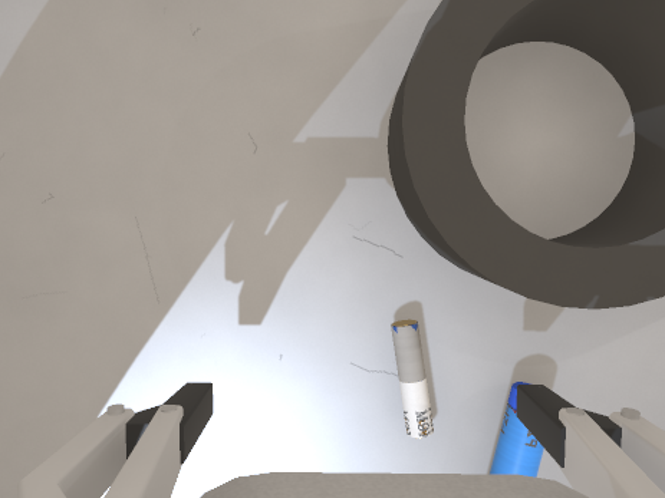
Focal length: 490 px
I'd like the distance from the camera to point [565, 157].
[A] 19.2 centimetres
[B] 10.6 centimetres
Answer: [A]
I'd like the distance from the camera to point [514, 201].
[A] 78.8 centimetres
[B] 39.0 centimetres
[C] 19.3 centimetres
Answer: [C]
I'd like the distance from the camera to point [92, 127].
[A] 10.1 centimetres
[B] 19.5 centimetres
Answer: [B]
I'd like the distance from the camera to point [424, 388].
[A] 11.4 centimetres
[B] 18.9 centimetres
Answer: [B]
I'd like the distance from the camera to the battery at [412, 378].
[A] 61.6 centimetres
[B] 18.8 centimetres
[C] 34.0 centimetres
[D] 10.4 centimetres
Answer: [B]
